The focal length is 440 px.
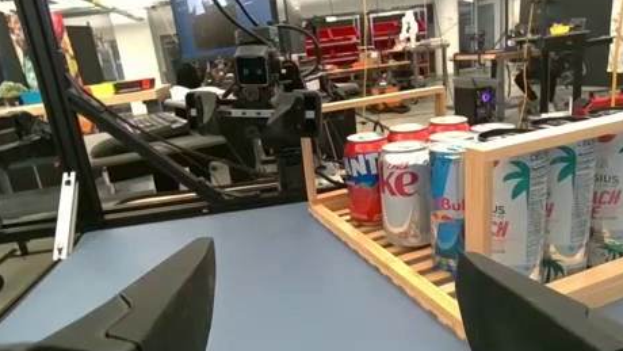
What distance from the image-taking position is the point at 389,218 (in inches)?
21.24

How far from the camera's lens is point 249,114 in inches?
23.64

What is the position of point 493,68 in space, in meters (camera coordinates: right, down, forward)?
(2.067, -1.212, 5.097)

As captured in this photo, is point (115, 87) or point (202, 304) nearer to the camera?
point (202, 304)

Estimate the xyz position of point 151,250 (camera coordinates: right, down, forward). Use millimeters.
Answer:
(-231, 107, 630)

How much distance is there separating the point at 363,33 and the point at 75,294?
492.0 centimetres

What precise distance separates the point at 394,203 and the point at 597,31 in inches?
212.27

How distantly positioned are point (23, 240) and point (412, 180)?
2.129 feet

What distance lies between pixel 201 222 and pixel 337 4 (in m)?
4.812

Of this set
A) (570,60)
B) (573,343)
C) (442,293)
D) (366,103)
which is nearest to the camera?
(573,343)

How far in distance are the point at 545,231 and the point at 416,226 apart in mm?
152

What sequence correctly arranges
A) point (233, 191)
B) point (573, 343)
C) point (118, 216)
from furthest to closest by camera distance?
1. point (233, 191)
2. point (118, 216)
3. point (573, 343)

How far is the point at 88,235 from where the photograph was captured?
717 millimetres

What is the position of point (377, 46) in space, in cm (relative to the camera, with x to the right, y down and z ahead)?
(74.6, -146.2, 512.5)

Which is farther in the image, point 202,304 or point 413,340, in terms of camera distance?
point 413,340

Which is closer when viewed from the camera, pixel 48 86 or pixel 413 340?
pixel 413 340

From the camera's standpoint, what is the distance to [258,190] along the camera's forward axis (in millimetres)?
813

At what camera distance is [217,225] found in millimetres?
694

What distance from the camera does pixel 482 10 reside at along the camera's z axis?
5.125 m

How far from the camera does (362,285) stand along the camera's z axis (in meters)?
0.473

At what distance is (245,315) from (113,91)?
274.2 centimetres

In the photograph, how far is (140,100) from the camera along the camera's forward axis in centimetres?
265.0

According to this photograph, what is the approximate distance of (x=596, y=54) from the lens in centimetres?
479.9
